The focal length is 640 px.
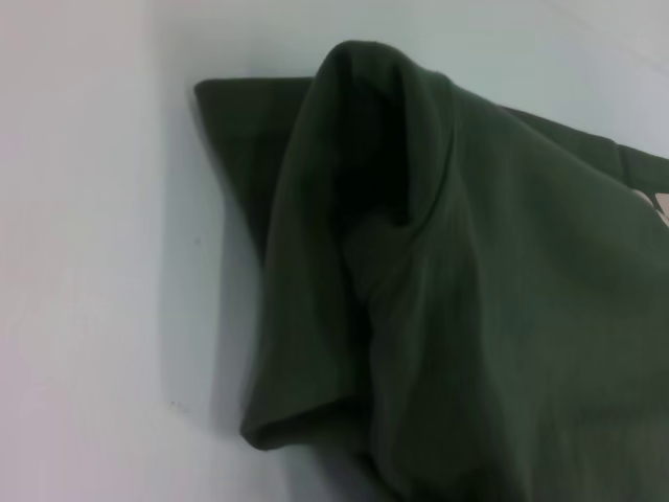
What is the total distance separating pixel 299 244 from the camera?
18.8 cm

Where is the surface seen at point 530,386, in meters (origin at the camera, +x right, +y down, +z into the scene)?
(0.073, 0.047, 0.231)

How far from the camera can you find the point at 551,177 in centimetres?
22.9

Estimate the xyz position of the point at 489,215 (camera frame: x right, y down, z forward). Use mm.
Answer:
(53, -13, 209)

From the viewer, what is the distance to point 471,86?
29.8 cm

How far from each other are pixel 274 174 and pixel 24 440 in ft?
0.338

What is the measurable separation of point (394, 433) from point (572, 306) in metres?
0.109

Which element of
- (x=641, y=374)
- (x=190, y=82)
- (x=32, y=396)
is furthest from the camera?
(x=641, y=374)

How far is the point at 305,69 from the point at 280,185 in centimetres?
6.8

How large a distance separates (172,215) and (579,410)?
0.173 meters

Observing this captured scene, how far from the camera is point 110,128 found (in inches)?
7.17

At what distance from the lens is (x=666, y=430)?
283 millimetres

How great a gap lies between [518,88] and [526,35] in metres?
0.042

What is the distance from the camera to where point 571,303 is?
0.250 m

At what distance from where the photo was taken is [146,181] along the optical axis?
0.601 feet

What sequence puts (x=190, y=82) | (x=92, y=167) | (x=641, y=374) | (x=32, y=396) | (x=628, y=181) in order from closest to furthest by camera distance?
(x=32, y=396) < (x=92, y=167) < (x=190, y=82) < (x=641, y=374) < (x=628, y=181)

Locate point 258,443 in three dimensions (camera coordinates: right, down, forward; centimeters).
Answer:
(-1.9, 5.2, 17.4)

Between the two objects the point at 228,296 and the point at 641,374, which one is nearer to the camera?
the point at 228,296

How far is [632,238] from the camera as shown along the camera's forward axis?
10.38 inches

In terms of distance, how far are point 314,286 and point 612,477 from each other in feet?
0.504

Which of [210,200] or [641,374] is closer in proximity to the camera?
[210,200]

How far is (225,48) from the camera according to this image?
0.710 feet
